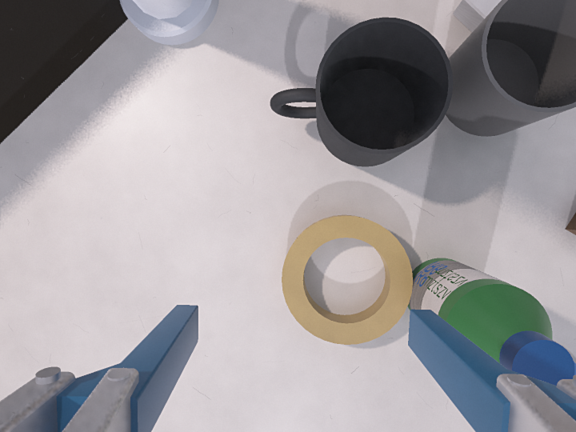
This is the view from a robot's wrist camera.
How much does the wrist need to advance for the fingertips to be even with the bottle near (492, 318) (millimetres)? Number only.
74
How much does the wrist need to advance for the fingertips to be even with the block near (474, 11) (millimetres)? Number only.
185
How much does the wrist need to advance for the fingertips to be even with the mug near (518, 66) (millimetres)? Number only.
197
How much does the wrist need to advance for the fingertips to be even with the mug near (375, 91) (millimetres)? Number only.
209
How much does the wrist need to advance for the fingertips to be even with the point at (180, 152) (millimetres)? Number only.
229
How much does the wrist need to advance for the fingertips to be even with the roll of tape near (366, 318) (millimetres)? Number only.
178
